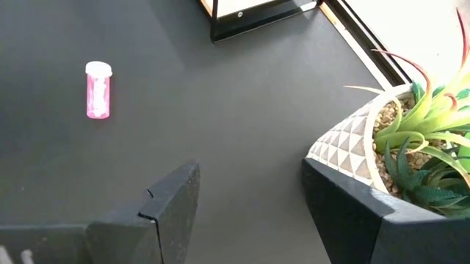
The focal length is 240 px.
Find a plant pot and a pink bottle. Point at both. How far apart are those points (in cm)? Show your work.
Plant pot: at (352, 147), depth ≈ 18.6 cm
Pink bottle: at (98, 89), depth ≈ 27.2 cm
Gap across the image ≈ 25.4 cm
Depth gap = 27.2 − 18.6 = 8.6 cm
Straight-line distance = √(gap across the image² + depth gap²) = √(25.4² + 8.6²) = 26.8 cm
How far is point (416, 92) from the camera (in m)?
0.182
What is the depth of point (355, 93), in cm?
33.6
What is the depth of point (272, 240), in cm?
25.6
